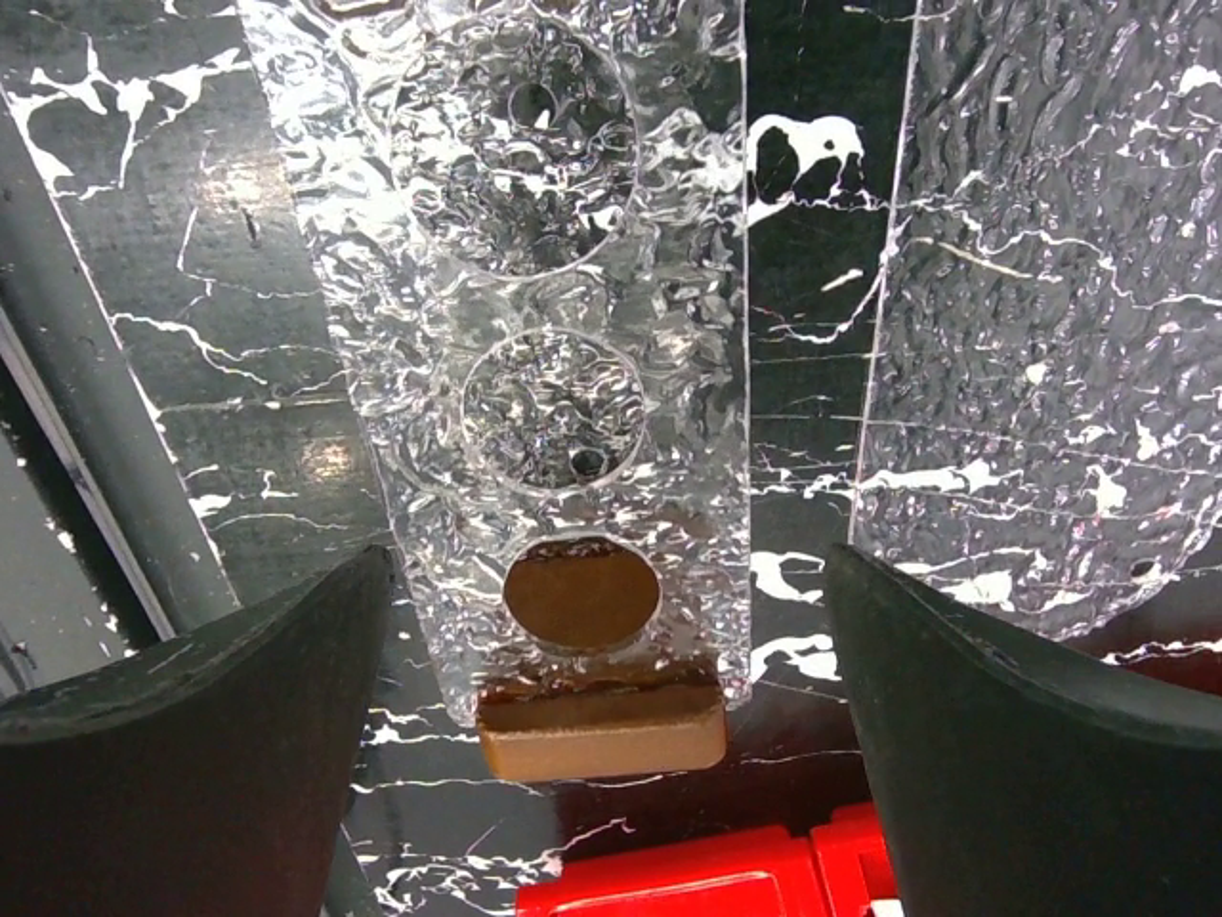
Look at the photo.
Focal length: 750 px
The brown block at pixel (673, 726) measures 2.0 cm across.
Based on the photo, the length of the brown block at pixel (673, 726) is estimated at 5.8 cm.
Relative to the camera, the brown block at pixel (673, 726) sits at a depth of 17.2 cm.
